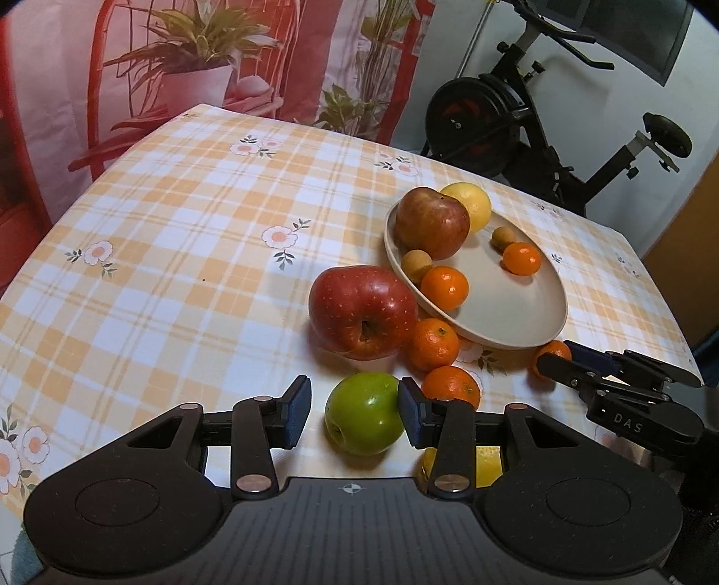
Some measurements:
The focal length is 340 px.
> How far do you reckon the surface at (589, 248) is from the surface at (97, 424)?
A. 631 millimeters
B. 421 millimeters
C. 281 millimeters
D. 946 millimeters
A.
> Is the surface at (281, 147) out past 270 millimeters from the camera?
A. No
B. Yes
B.
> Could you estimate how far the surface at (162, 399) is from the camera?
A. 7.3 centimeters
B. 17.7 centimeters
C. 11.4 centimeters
B.
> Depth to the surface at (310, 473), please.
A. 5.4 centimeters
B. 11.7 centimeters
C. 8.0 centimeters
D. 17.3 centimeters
D.
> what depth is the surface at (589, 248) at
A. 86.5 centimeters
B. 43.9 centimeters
B.
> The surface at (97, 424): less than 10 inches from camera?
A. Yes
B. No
A.
